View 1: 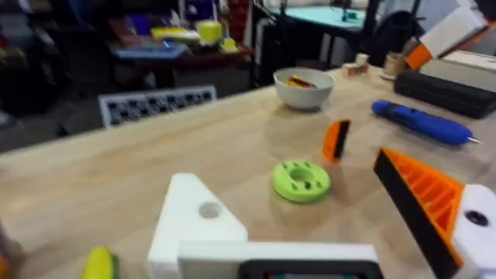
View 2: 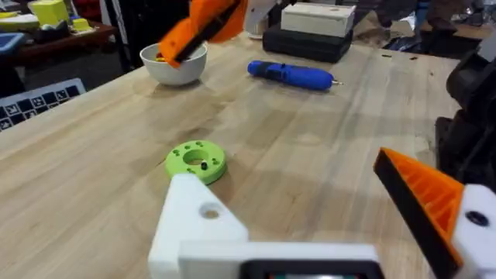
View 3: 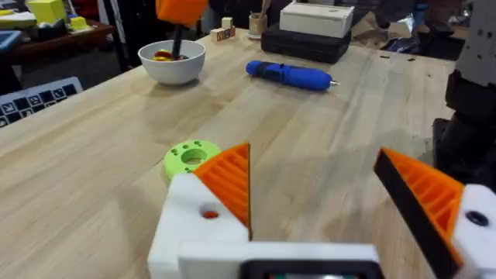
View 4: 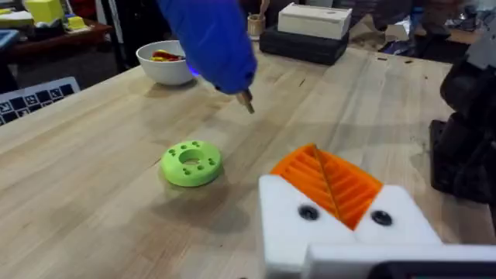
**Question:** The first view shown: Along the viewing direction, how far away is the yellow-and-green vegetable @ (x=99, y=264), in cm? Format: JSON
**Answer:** {"estimate_cm": 29.7}

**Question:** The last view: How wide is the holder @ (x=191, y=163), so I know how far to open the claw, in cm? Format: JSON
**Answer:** {"estimate_cm": 8.7}

